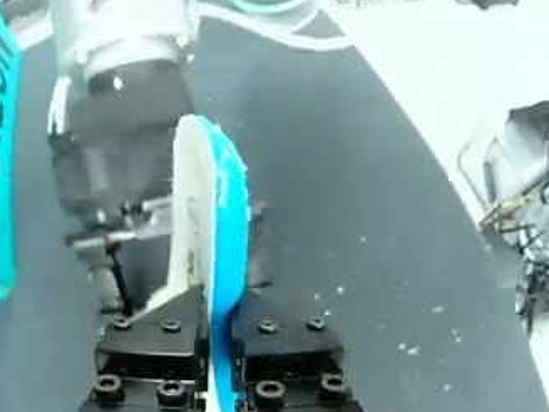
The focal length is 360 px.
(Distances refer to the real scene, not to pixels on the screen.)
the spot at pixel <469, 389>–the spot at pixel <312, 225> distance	19.3 cm
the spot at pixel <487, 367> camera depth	22.6 cm
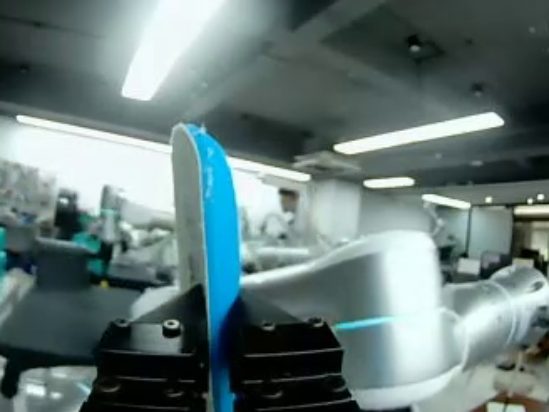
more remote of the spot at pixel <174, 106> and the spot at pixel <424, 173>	The spot at pixel <424, 173>
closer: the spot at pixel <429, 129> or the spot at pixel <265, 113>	The spot at pixel <429, 129>
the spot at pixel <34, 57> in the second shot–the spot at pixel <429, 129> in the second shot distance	499.5 cm
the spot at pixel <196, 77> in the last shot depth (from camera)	382.6 cm
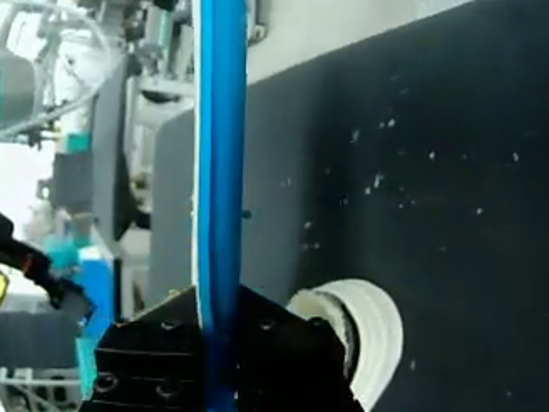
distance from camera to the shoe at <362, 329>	19.2 cm
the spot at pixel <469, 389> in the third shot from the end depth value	22.0 cm
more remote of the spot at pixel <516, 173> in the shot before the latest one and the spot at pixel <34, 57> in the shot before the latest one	The spot at pixel <516, 173> in the shot before the latest one
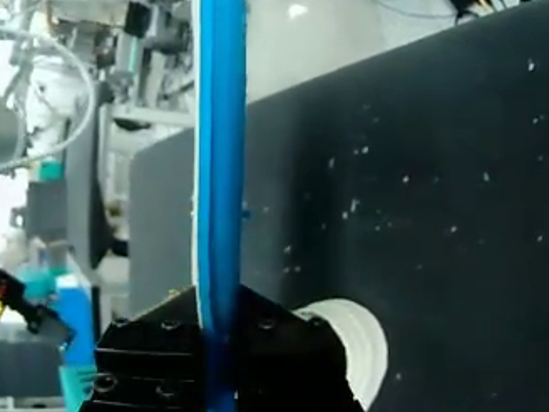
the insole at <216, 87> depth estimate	7.2 cm
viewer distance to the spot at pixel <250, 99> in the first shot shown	34.3 cm
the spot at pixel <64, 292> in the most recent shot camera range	126.8 cm
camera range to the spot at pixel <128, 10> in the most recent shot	192.7 cm
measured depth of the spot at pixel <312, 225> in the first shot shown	28.4 cm
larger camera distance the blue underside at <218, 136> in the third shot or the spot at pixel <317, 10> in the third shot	The spot at pixel <317, 10> in the third shot
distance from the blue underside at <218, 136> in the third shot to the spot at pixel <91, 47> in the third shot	426.4 cm
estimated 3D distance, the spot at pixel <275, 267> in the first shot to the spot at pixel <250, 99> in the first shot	17.1 cm
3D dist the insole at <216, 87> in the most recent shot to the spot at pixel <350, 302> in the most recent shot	20.1 cm
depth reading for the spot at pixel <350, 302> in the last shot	23.8 cm
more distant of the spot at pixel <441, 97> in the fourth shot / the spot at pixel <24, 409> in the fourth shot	The spot at pixel <24, 409> in the fourth shot
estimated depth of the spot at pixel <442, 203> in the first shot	28.8 cm
